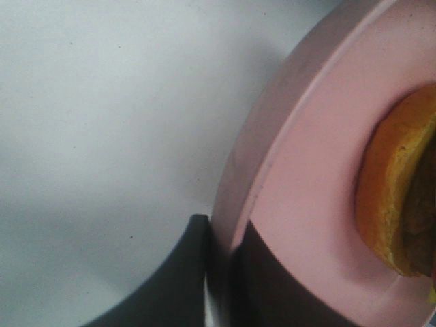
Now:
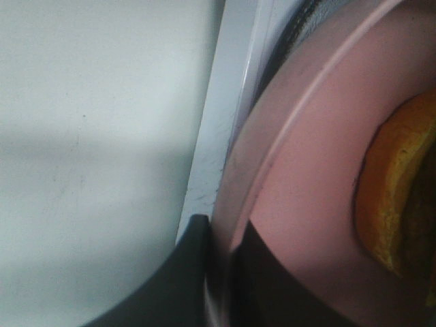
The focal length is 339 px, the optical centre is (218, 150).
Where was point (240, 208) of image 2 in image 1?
moved
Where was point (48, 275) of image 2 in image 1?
hidden
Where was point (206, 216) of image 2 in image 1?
on the gripper
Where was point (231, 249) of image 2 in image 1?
on the gripper
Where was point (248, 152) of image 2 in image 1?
moved
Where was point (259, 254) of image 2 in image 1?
on the gripper
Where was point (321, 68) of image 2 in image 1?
moved
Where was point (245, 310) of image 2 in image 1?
on the gripper
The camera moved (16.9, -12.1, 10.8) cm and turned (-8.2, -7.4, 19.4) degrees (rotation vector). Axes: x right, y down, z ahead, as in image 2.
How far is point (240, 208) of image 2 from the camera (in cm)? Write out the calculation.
Same point in image 1: it moved, so can't triangulate
Estimated depth ≈ 8.8 cm
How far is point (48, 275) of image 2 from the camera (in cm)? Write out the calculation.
Same point in image 1: hidden, so can't triangulate
Estimated depth ≈ 16.4 cm
